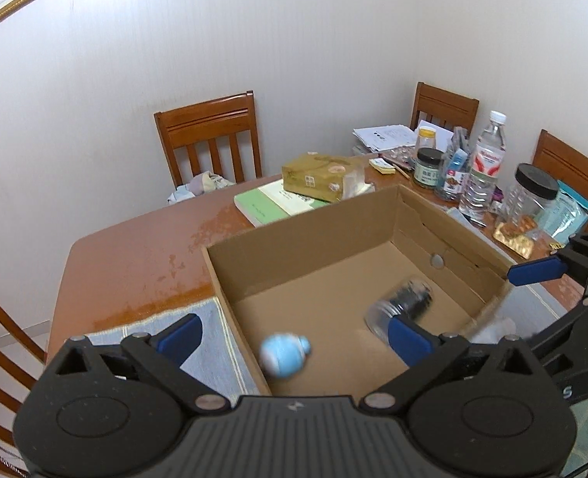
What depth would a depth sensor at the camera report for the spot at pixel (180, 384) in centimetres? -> Maybe 6.4 cm.
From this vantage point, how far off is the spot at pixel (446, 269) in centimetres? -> Roughly 35.7 cm from the viewpoint.
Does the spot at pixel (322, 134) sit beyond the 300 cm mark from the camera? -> no
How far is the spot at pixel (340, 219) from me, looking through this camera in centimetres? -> Approximately 37.6 cm.
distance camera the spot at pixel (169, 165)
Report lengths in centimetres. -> I'd say 99.0 cm.
